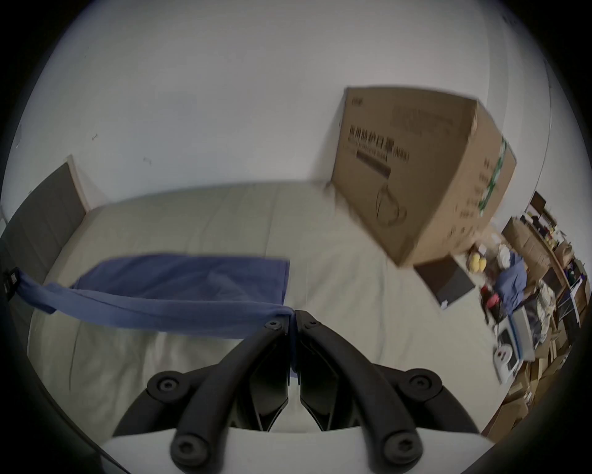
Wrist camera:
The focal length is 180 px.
Operator: Is the distance from the camera to the large cardboard box at (416, 173) smaller than the distance from the camera to the spot at pixel (254, 91)?
Robot: Yes
Operator: Is the distance from the camera to the spot at pixel (166, 175) smaller than the distance from the camera to the shirt at (178, 282)?
Robot: No
Operator: Is the distance from the camera to the spot at pixel (368, 351) smaller than the distance from the camera to the spot at pixel (257, 209)?
Robot: Yes
Operator: Is the distance from the camera to the spot at pixel (261, 245) smaller than the distance from the camera to the spot at pixel (278, 106)?
Robot: Yes
